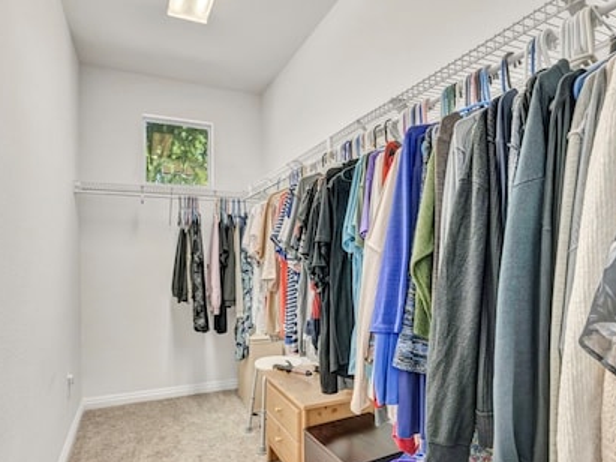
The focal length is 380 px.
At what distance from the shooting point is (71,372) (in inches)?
104

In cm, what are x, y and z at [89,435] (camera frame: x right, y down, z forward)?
(-159, 149, 262)

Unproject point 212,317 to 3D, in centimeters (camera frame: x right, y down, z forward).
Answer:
(-89, 81, 346)

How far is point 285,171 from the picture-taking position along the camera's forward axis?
268 cm

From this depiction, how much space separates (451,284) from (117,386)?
3.42 metres

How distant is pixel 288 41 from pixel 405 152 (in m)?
2.43

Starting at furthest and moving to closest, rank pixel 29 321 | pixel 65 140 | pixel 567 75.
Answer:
pixel 65 140 > pixel 29 321 > pixel 567 75

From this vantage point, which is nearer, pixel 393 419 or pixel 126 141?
pixel 393 419

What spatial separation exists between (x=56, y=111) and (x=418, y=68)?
2.11 metres

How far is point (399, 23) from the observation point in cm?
204

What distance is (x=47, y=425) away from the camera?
188 cm

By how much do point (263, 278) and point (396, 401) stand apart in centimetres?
134

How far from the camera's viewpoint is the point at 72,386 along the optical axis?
269cm

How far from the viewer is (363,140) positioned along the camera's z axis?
63.0 inches

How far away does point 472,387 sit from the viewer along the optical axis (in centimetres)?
73

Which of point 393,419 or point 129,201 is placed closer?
point 393,419

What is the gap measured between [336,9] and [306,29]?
337 mm

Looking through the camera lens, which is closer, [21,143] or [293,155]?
[21,143]

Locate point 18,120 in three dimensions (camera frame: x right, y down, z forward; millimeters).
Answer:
(-1180, -441, 1573)

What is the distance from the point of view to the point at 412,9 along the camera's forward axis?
6.43 feet

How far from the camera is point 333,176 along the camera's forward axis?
1.41 metres

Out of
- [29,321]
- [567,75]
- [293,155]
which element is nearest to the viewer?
[567,75]

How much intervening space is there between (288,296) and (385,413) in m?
0.77
